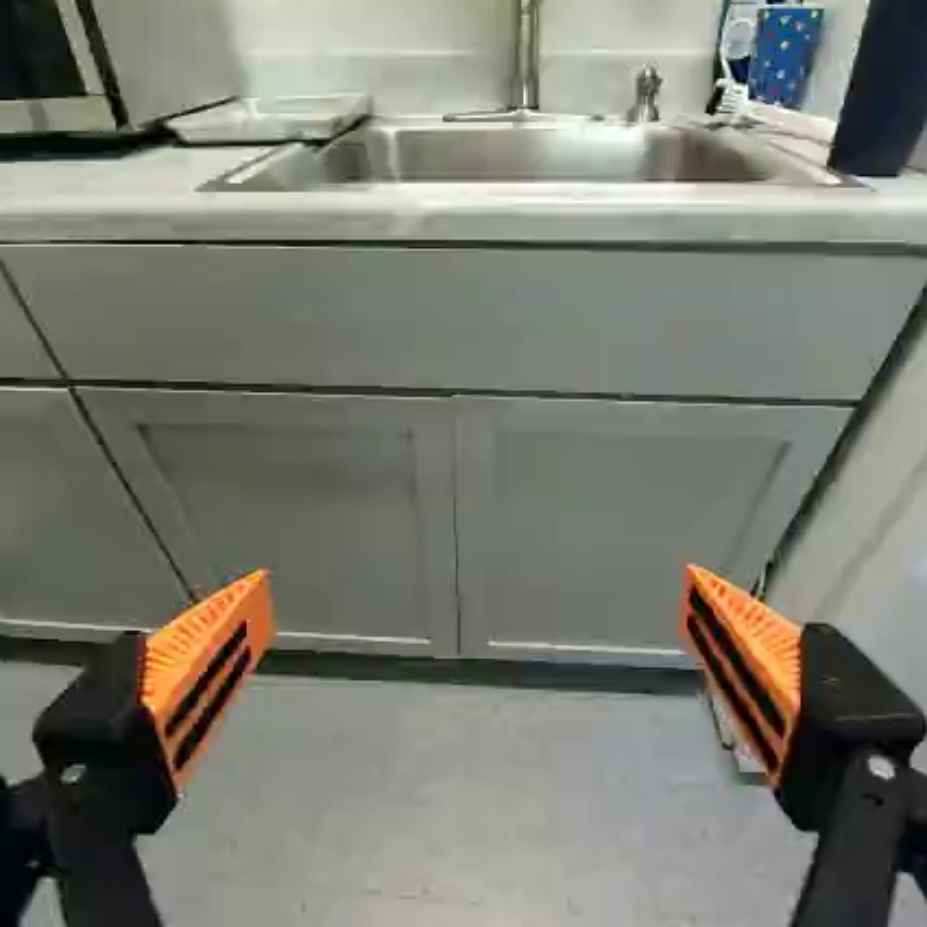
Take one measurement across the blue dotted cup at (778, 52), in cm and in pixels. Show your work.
Physical span ≈ 8.0 cm
Edge pixels: (756, 49), (812, 58)
Apparent span = √((812 - 756)² + (58 - 49)²) = 57 px
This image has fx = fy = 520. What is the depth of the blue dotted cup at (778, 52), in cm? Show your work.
Distance = focal length · physical span / apparent span = 520 · 8.0 / 57 = 73.0 cm
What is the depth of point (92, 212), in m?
0.489
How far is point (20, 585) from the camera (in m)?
0.902
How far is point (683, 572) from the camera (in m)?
0.779
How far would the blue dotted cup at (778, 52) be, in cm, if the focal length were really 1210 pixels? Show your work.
Distance = focal length · physical span / apparent span = 1210 · 8.0 / 57 = 169.8 cm
